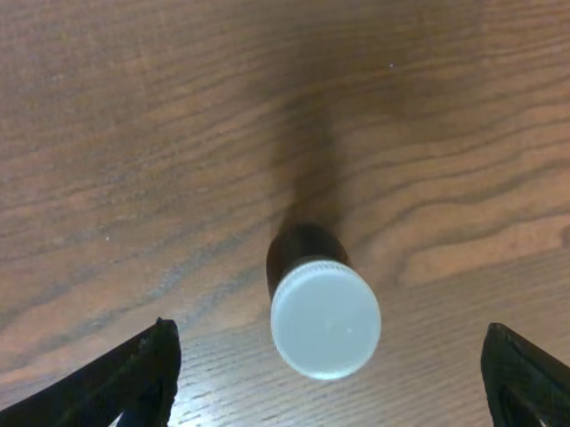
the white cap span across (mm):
29
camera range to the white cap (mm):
102
